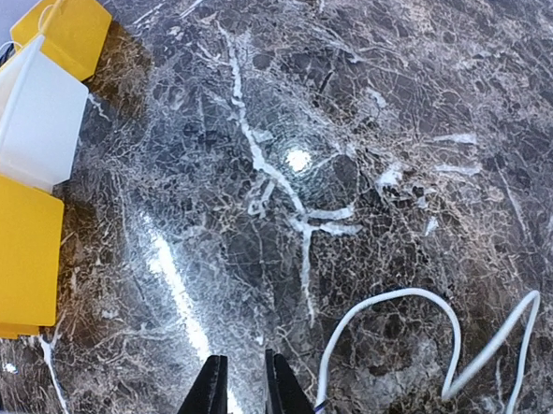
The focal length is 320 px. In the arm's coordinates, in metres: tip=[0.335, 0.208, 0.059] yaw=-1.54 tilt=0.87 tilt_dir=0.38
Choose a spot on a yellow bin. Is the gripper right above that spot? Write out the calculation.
Yellow bin: pixel (76, 22)
Going straight down, the gripper lands at: (287, 352)
Gap right in the image: about -0.186 m
Gap up in the image: about 0.284 m
Image right, in the arm's axes = (cos(yaw), sin(yaw)) = (cos(-1.54), sin(-1.54)) = (0.031, -1.000)
Image up, in the arm's axes = (-sin(yaw), cos(yaw)) = (1.000, 0.031)
Move = gap right * image right + gap up * image up = -0.186 * (0.031, -1.000) + 0.284 * (1.000, 0.031) = (0.278, 0.195) m
New position = tip + move = (0.335, 0.208) + (0.278, 0.195) = (0.613, 0.403) m
Length of the move = sqrt(0.278^2 + 0.195^2) = 0.340 m
Lined up (within 0.02 m)? 0.340 >= 0.02, so no
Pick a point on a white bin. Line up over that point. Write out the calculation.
White bin: pixel (30, 106)
Going straight down, the gripper lands at: (287, 352)
Gap right in the image: about -0.179 m
Gap up in the image: about 0.163 m
Image right, in the arm's axes = (cos(yaw), sin(yaw)) = (cos(-1.54), sin(-1.54)) = (0.031, -1.000)
Image up, in the arm's axes = (-sin(yaw), cos(yaw)) = (1.000, 0.031)
Move = gap right * image right + gap up * image up = -0.179 * (0.031, -1.000) + 0.163 * (1.000, 0.031) = (0.157, 0.184) m
New position = tip + move = (0.335, 0.208) + (0.157, 0.184) = (0.492, 0.392) m
Length of the move = sqrt(0.157^2 + 0.184^2) = 0.242 m
Lined up to begin with (within 0.02 m)? 0.242 >= 0.02, so no
